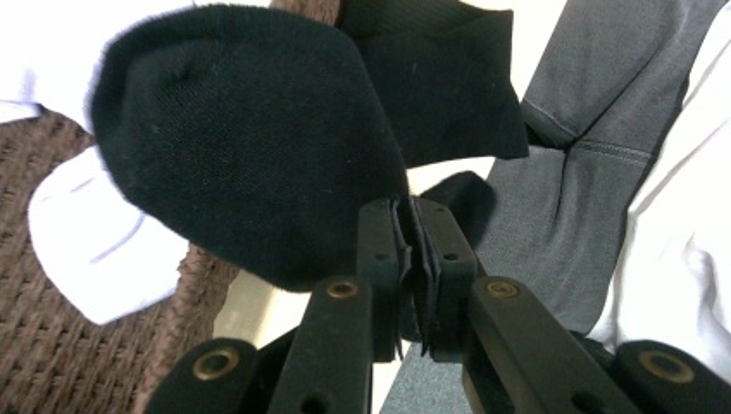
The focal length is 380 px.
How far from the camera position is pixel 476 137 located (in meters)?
0.236

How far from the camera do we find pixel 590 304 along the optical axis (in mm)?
357

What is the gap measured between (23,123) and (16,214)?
52mm

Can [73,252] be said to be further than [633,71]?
No

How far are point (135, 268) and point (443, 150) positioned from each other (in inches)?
7.80

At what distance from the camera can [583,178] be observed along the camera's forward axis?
356 mm

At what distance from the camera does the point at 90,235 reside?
0.206m

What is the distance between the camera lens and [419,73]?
22.1 centimetres

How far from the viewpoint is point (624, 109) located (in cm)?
34.0

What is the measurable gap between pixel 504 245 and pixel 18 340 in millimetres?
366

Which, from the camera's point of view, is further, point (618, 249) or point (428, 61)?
point (618, 249)

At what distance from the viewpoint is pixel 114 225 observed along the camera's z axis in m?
0.206

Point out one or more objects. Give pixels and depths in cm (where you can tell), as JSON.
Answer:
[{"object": "black sock", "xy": [249, 147]}, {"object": "basket", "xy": [35, 344], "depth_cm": 23.0}, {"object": "white sock", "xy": [93, 250], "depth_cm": 20.9}]

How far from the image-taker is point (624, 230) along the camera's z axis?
1.100 ft

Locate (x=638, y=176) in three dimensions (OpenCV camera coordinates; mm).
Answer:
(244, -27, 332)

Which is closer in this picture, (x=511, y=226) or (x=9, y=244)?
(x=9, y=244)

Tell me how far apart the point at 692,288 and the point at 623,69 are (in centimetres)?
19.7

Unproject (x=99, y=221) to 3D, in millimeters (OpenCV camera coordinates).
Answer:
(-147, 8, 204)
